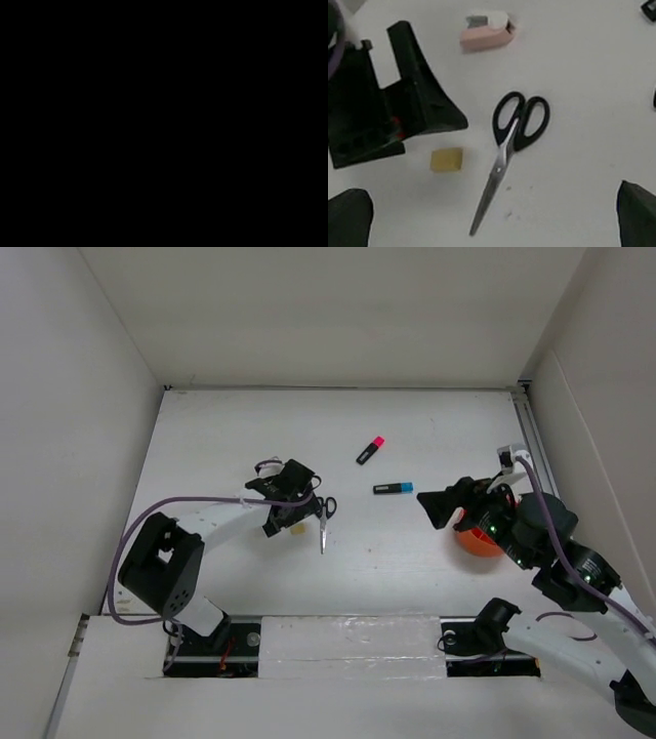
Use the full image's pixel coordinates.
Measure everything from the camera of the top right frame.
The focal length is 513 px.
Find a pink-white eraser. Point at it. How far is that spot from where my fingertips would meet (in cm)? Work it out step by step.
Where the fingertips would meet: at (493, 196), depth ≈ 14.9 cm
Pink-white eraser: at (486, 31), depth ≈ 58.1 cm
Forward = object depth - fingertip depth = 58.1 - 14.9 = 43.2 cm
Right of the fingertips ≈ -2.3 cm
Down from the fingertips ≈ -13.1 cm
Straight-line distance = √(forward² + right² + down²) = √(43.2² + (-2.3)² + (-13.1)²) = 45.2 cm
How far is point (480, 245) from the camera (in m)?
0.500
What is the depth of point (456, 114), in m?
0.489
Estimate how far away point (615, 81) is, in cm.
50.9
